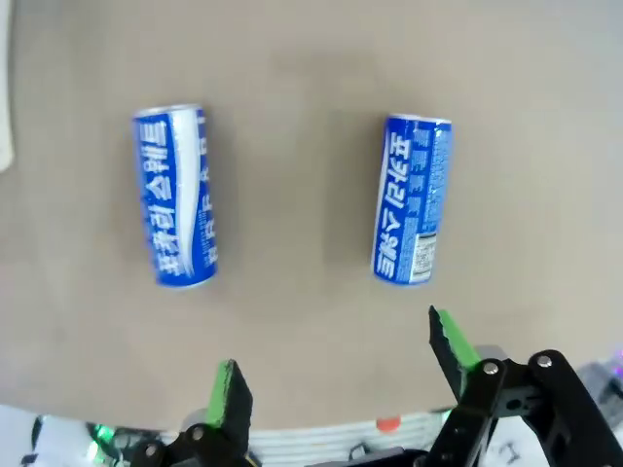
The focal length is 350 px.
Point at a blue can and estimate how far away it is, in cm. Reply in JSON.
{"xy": [419, 141], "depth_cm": 22.7}
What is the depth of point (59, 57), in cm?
21.6
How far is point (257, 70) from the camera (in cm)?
24.1
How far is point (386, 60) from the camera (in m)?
0.244
